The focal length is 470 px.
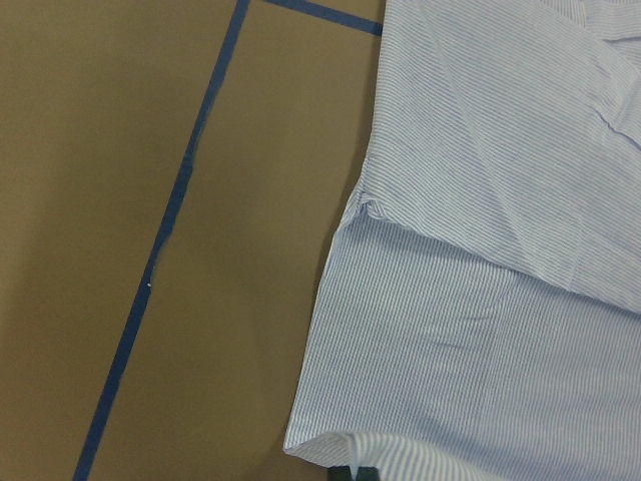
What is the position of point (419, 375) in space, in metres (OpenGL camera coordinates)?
(0.069, -0.093, -0.328)

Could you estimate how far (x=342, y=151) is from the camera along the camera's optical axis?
345 millimetres

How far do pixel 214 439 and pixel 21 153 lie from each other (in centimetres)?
24.3

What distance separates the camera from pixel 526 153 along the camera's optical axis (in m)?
0.349

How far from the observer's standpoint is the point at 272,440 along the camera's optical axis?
1.066 feet

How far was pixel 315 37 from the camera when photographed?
0.353 m

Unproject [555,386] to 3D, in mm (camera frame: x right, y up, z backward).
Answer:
(168, -103, -333)

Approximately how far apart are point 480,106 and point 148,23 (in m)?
0.256

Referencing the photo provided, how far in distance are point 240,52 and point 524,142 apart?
223 millimetres

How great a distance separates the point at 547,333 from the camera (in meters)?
0.338

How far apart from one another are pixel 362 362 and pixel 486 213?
13.9 centimetres

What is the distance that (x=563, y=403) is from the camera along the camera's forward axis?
1.090 feet

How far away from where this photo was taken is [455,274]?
13.14 inches

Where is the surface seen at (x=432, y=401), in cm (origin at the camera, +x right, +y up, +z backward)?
(7.9, -11.2, -33.1)

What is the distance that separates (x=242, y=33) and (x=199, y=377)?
255 mm

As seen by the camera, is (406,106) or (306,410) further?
(406,106)

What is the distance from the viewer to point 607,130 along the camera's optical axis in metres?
0.351

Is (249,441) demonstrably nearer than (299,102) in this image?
Yes

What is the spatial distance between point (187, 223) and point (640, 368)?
0.345 m

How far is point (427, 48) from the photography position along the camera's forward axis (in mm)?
351
